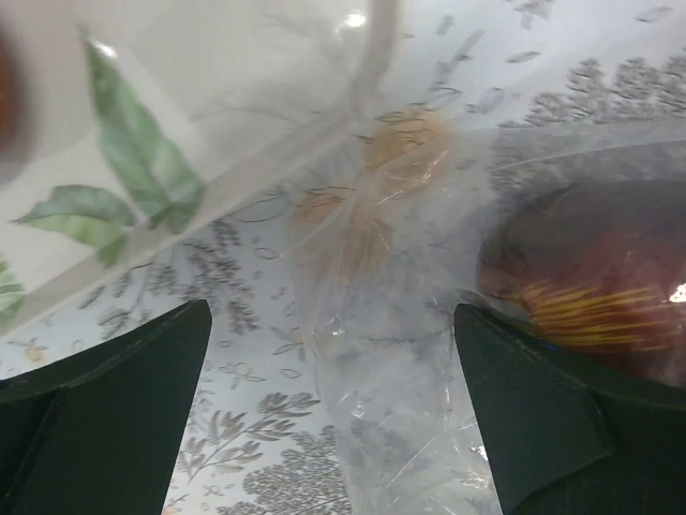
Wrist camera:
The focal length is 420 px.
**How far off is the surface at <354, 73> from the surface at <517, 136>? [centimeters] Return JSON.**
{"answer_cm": 5.9}

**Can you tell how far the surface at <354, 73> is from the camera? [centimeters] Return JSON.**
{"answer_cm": 13.7}

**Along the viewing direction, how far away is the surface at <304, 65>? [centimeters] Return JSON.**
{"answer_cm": 13.8}

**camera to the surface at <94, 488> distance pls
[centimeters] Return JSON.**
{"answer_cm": 8.1}

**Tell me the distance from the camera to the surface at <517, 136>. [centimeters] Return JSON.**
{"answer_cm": 14.2}

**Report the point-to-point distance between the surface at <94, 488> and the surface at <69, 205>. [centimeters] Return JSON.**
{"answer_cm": 12.9}

